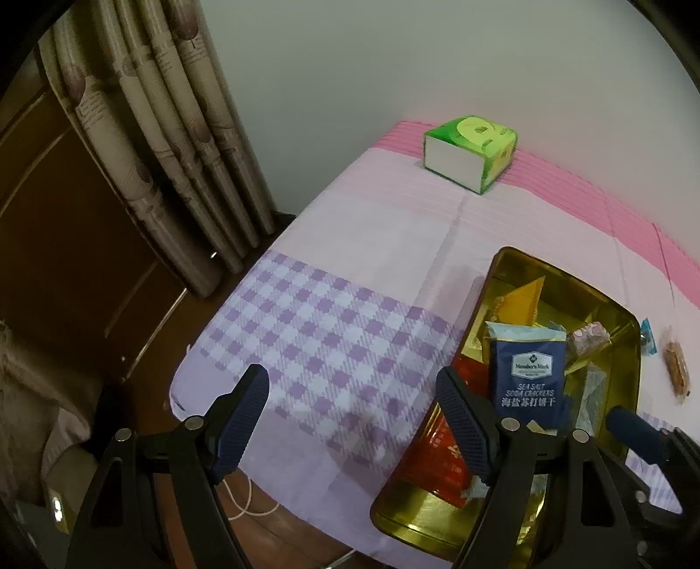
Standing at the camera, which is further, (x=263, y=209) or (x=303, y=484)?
(x=263, y=209)

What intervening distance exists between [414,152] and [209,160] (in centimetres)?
60.6

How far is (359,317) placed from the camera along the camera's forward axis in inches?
9.36

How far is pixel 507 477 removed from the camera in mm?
48

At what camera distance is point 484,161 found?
0.268 metres

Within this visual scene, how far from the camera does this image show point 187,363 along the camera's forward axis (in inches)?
9.15

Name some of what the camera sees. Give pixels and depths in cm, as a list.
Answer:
- tablecloth [328, 342]: 22.8 cm

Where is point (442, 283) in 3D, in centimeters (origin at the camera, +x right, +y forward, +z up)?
(8.6, 24.4, 1.2)

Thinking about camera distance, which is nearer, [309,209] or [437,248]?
[437,248]

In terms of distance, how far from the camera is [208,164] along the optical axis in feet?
2.130

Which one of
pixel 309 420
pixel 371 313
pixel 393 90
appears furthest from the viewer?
pixel 393 90

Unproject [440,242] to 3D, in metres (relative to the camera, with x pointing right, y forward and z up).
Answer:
(0.095, 0.271, 0.057)

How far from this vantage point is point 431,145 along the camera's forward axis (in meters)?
0.309

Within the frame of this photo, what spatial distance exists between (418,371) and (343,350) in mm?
65

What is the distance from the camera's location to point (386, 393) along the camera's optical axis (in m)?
0.199

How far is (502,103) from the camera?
1.043 ft

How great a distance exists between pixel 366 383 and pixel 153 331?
1041 mm

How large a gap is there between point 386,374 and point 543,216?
11.42 inches
